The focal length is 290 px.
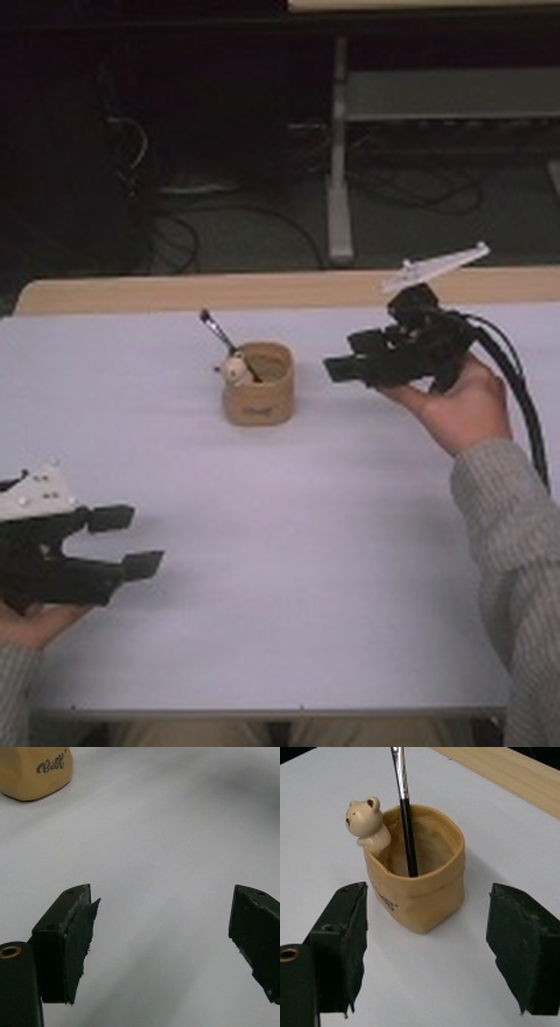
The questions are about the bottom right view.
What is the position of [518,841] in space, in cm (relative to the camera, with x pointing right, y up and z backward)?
(9.8, 4.6, -29.4)

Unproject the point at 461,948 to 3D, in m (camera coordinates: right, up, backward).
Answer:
(0.033, -0.049, -0.234)

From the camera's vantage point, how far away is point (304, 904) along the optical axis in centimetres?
28.0

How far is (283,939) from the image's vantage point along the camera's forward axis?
25.9cm

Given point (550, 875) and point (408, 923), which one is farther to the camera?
point (550, 875)

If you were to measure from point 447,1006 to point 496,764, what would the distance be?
13.47 inches

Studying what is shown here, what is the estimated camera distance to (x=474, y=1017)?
0.668 ft

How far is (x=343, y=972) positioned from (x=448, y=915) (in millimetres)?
179

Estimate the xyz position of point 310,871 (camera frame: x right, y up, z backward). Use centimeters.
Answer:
(-11.9, 1.7, -30.4)

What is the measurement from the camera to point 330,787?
396mm

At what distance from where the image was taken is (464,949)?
233 mm

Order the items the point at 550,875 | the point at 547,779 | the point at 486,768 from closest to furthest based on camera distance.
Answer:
1. the point at 550,875
2. the point at 547,779
3. the point at 486,768

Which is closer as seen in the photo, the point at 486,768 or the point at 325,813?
the point at 325,813

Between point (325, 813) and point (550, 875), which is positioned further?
point (325, 813)

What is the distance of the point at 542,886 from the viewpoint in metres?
0.260

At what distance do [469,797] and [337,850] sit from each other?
166 mm

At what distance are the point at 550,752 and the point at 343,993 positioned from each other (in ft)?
4.790

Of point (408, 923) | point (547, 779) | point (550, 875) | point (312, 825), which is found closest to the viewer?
point (408, 923)

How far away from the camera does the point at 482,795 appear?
0.343 m

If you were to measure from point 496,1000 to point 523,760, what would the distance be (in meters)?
0.340

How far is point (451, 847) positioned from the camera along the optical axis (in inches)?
8.82

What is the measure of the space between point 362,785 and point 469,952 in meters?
0.273

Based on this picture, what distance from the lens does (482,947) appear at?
0.764ft
